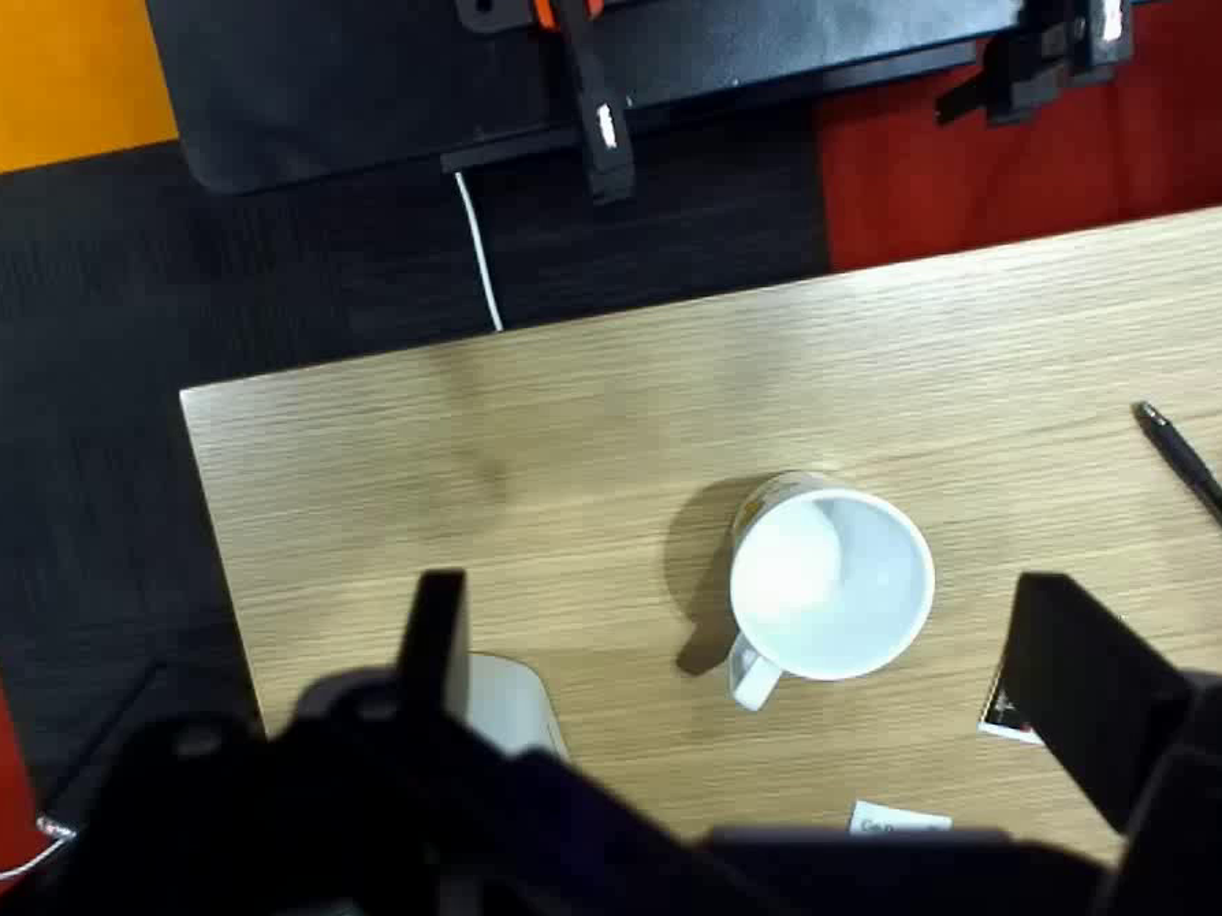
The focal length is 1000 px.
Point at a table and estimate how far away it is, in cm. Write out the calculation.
Pixel: (552, 397)
Endpoints: (796, 283), (888, 805)
Span in the image = √((888 - 796)² + (805 - 283)²) = 530 px
Real span ≈ 31.2 cm
Distance = focal length · real span / span in the image = 1000 · 31.2 / 530 = 58.9 cm
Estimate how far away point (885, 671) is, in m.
0.58
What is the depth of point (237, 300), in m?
1.28
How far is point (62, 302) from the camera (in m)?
1.30
